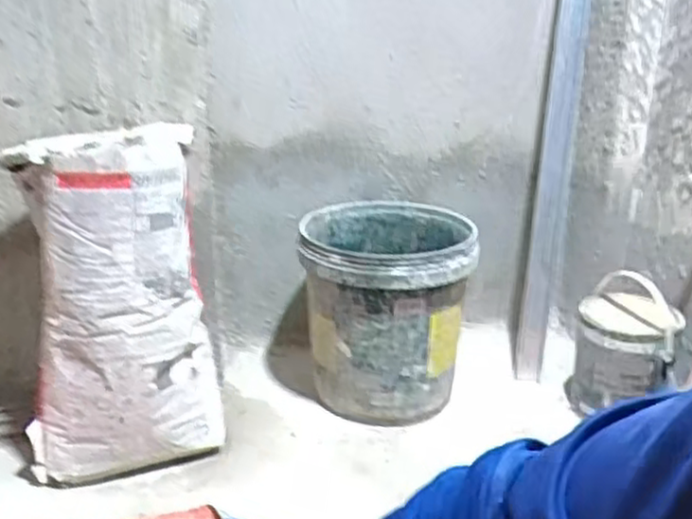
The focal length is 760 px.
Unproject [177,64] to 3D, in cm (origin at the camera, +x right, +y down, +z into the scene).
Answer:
(-27.3, -31.6, 122.0)

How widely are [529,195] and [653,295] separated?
345 mm

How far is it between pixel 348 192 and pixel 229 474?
0.620 metres

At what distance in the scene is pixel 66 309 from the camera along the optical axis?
3.621 feet

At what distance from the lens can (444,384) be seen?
4.460 feet

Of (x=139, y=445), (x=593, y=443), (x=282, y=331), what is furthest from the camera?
(x=282, y=331)

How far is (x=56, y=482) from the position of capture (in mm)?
1167

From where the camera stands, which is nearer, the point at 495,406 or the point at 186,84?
the point at 186,84

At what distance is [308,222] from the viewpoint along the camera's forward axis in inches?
53.35

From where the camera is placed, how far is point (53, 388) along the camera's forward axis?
1137 millimetres

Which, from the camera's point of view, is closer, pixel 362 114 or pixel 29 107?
pixel 29 107

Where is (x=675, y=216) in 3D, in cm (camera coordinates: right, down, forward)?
(63.7, -8.3, 148.0)

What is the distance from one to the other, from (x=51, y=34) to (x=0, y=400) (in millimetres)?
662

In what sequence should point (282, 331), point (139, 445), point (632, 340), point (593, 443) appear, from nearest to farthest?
point (593, 443) < point (139, 445) < point (632, 340) < point (282, 331)

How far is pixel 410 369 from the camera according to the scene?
1.312 m

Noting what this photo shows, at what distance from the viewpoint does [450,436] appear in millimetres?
1387

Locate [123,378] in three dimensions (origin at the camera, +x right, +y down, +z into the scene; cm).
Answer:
(-33.1, 17.7, 111.7)

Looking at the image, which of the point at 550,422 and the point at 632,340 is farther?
the point at 550,422

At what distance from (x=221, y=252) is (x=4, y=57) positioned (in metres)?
0.550

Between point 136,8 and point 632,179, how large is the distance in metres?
0.994

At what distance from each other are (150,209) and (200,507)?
17.57 inches

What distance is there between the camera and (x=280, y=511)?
119.5 centimetres

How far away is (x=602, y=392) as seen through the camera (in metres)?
1.372
